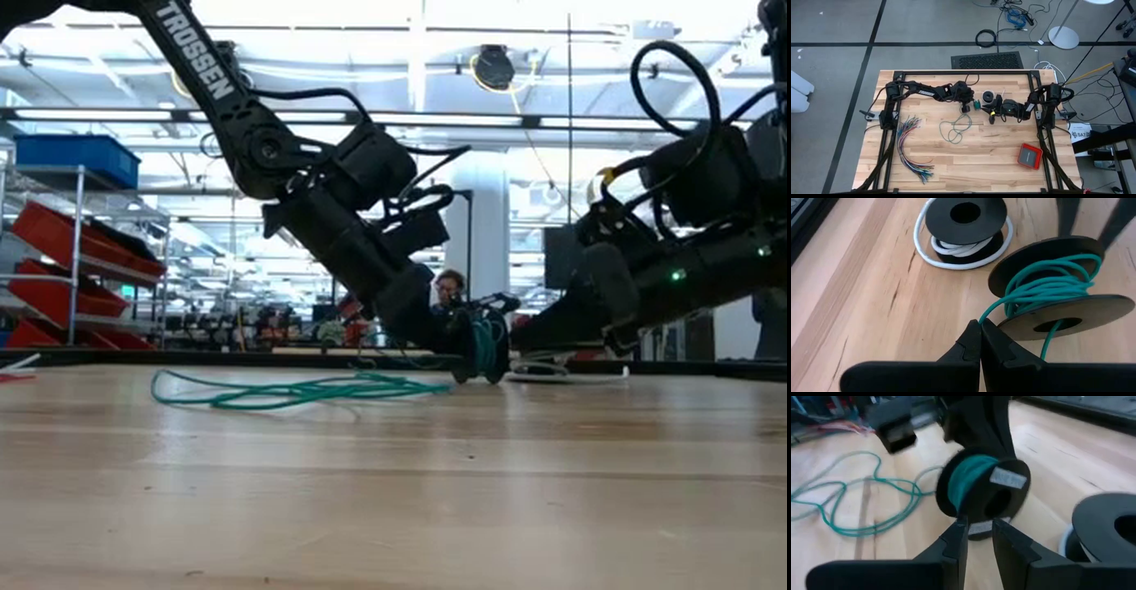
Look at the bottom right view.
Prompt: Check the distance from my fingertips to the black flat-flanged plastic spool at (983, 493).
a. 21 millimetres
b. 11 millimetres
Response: a. 21 millimetres

